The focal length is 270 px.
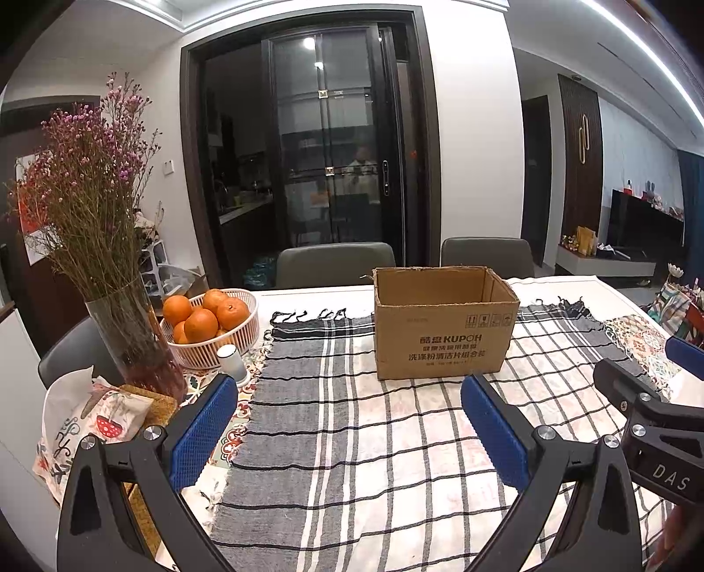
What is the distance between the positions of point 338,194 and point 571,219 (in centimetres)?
253.9

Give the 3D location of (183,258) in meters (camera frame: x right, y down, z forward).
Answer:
(-1.182, -0.294, 1.658)

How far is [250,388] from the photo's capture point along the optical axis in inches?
18.04

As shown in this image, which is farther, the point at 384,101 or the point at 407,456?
the point at 384,101

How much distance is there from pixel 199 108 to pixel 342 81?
3.197ft

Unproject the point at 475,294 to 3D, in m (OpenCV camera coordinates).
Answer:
(0.263, -0.010, 0.519)

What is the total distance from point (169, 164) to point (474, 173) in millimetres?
1948

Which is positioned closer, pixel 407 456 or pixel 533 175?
pixel 407 456

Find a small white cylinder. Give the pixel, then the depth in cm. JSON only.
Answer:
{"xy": [232, 362], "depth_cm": 44.1}

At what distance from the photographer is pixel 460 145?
1.292m

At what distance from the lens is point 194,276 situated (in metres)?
1.609

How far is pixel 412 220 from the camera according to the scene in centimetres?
167.2

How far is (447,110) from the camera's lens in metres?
1.199

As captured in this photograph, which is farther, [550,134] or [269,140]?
[550,134]

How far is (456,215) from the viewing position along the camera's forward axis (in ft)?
4.899

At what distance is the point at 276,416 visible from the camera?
1.299ft

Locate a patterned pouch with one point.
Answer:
(88, 418)

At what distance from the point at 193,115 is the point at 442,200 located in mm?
1703

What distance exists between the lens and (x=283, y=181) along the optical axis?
151.8 centimetres

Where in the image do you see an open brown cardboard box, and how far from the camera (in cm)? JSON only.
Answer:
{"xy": [444, 335], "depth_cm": 40.1}
